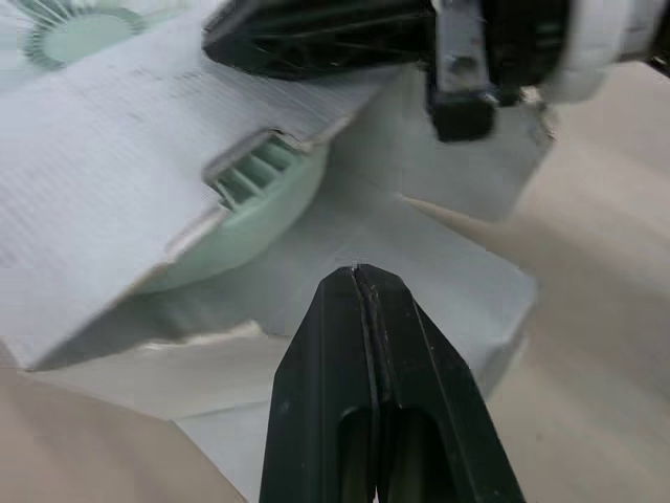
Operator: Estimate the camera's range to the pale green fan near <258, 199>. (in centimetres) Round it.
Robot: About 13 centimetres
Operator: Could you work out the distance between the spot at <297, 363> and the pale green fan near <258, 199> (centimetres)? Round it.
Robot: About 8 centimetres
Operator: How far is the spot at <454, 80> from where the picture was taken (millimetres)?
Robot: About 114 millimetres
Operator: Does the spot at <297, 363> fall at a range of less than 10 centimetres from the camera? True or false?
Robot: True
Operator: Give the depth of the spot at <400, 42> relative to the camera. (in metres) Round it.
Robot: About 0.13 metres
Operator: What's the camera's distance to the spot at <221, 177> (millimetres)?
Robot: About 121 millimetres
